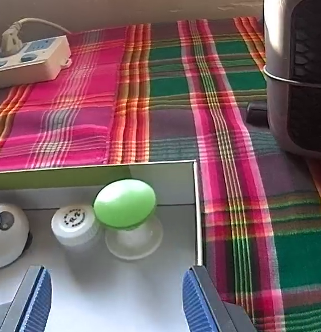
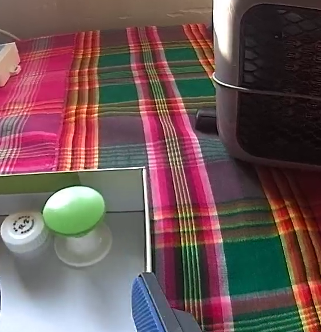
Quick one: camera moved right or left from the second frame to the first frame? left
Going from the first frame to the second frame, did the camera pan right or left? right
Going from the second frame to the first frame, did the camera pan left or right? left
